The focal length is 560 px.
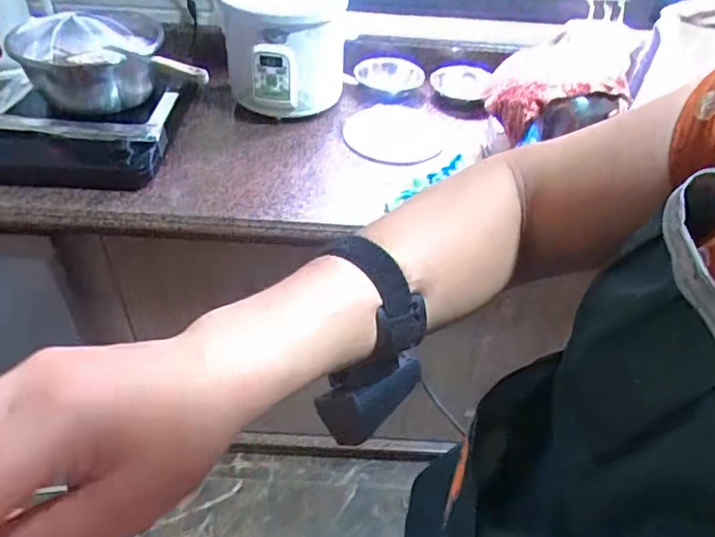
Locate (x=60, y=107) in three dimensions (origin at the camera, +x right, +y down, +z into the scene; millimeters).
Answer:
(-543, -295, 1020)

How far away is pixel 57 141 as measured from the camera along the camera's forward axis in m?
0.988

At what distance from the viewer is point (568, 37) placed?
1412 millimetres

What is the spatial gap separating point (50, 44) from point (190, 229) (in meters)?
0.474

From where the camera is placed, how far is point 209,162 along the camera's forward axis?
1.068 metres

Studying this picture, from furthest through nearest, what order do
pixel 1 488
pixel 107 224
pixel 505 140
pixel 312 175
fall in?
pixel 505 140 > pixel 312 175 > pixel 107 224 > pixel 1 488

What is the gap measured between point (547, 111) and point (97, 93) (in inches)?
32.04

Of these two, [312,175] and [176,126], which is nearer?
[312,175]

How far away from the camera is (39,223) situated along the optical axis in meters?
0.935

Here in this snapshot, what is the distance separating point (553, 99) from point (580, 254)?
2.299ft

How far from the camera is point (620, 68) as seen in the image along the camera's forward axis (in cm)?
144.8

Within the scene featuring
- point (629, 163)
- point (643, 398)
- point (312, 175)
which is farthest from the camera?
point (312, 175)

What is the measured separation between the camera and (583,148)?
362 millimetres

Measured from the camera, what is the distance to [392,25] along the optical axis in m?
1.597

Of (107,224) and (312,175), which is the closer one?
(107,224)

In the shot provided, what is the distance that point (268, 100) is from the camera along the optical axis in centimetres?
116.5

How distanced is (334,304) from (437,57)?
135.2 cm

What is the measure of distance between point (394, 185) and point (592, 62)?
742 mm

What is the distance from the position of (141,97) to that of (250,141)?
0.226 meters

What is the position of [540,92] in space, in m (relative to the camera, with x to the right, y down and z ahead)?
(0.324, -0.311, 0.985)

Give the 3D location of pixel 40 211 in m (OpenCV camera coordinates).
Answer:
(-0.522, -0.095, 0.921)

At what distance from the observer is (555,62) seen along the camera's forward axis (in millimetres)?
1401

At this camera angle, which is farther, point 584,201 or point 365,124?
point 365,124
